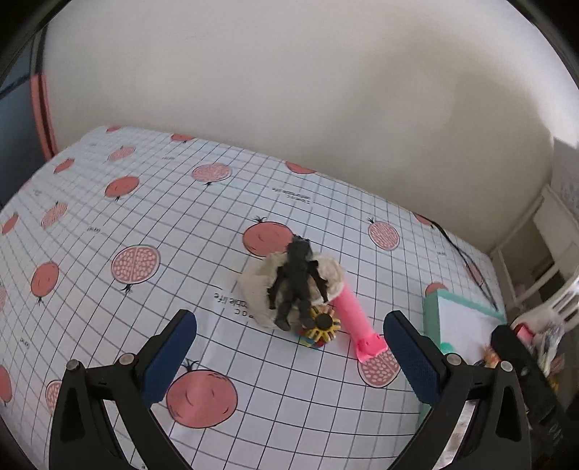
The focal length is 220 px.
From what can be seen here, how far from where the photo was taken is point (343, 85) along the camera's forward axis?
347mm

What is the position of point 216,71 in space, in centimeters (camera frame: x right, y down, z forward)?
(-16.6, -40.5, 36.7)

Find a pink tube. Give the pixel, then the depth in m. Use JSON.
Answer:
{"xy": [353, 315], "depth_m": 0.225}

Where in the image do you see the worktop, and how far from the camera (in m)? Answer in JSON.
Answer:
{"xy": [145, 203], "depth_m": 0.288}

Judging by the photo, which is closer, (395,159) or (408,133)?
(408,133)

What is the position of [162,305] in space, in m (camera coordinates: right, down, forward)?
(-0.136, 0.061, 0.207)

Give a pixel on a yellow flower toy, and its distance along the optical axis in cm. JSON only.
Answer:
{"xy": [322, 325], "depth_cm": 19.1}

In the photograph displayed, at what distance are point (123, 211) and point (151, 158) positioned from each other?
160 mm

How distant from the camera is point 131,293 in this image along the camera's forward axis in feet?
0.667

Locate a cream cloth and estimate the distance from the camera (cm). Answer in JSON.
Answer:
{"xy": [255, 286], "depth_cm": 22.7}

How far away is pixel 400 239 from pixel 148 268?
388mm

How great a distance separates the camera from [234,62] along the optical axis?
347mm

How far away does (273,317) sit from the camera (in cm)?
20.8

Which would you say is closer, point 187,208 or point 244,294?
point 244,294

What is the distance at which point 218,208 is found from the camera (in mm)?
310

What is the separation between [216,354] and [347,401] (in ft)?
0.465

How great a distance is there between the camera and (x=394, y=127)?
37.7 centimetres

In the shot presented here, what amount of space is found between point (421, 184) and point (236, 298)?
476 mm

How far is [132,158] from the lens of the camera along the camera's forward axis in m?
0.354

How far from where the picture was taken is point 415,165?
420 millimetres

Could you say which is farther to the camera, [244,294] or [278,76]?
[278,76]
